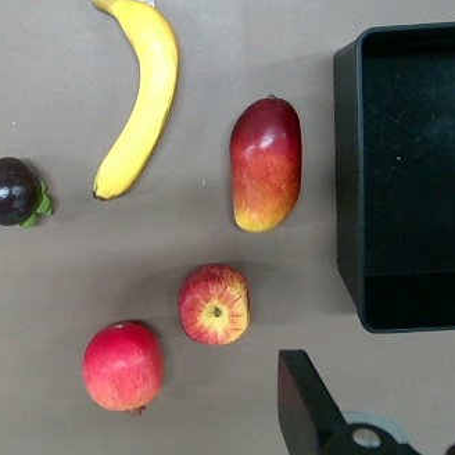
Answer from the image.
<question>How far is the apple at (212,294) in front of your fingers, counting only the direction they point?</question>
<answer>Around 30.2 cm</answer>
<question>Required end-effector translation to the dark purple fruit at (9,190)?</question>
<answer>Left by 12.0 cm, up by 1.0 cm, forward by 30.8 cm</answer>
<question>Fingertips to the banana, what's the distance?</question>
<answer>Around 35.1 cm</answer>
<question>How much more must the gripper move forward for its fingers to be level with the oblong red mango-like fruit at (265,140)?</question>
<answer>Around 29.6 cm</answer>
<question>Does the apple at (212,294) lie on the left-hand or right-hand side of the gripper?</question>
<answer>Right</answer>
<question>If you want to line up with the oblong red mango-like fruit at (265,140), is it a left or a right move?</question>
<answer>Right</answer>
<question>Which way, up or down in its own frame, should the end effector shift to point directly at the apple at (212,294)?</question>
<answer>Down</answer>
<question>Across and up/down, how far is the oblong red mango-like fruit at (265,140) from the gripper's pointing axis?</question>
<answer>Right by 10.1 cm, up by 5.4 cm</answer>
